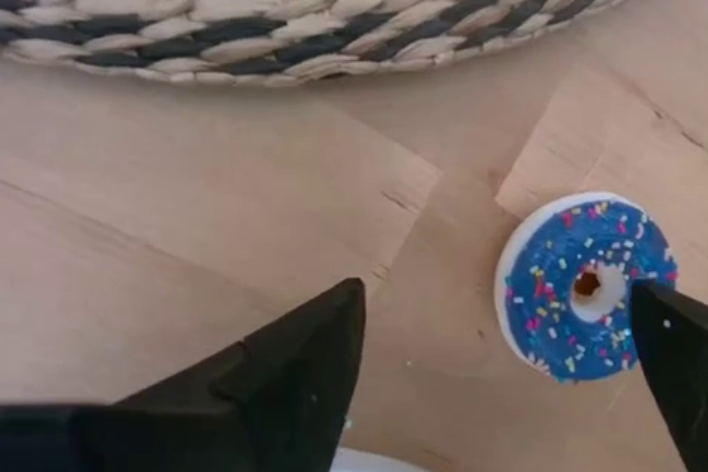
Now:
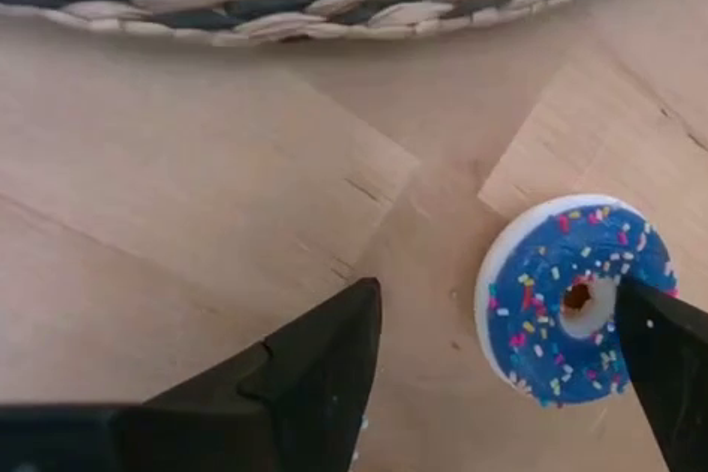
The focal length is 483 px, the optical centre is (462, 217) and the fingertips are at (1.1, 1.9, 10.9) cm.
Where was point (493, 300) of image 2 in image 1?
[509, 290]
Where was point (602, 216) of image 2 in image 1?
[601, 210]
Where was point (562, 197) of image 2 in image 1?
[568, 196]
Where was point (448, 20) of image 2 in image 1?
[462, 50]
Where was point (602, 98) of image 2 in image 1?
[601, 107]
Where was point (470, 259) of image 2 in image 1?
[490, 256]
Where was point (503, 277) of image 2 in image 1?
[517, 270]
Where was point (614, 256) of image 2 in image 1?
[615, 245]
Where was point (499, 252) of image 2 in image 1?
[513, 248]
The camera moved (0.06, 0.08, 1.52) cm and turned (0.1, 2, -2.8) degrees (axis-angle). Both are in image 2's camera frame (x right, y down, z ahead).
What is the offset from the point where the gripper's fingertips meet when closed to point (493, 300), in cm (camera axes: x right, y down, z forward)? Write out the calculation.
Same point in image 1: (509, 290)
Lens distortion: small
Without the rotation = (509, 290) rotated by (-0.1, -2, 2.8) degrees = (488, 292)
Shift in y = 292 - 300 = -8 px, too small to triangulate
Depth by eye: about 10.3 cm
Right of the camera = (x - centre x) * depth / focal length = (493 - 462) * 10.3 / 483 = 0.7 cm
Down from the camera = (y - centre y) * depth / focal length = (300 - 217) * 10.3 / 483 = 1.8 cm
From the fingertips = (right, down, depth) - fingertips = (0.7, 1.8, 10.3) - (1.1, 1.9, 10.9) = (-0.4, -0.1, -0.6) cm
Between the fingers? yes
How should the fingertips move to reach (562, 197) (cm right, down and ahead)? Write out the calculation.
Same point in image 1: (568, 196)
Lens distortion: small, but the point shifts too little to triangulate reliably
Depth by eye: about 11.1 cm
Right of the camera = (x - centre x) * depth / focal length = (562 - 462) * 11.1 / 483 = 2.3 cm
Down from the camera = (y - centre y) * depth / focal length = (197 - 217) * 11.1 / 483 = -0.5 cm
From the fingertips = (right, down, depth) - fingertips = (2.3, -0.5, 11.1) - (1.1, 1.9, 10.9) = (1.2, -2.4, 0.2) cm
Between the fingers? no
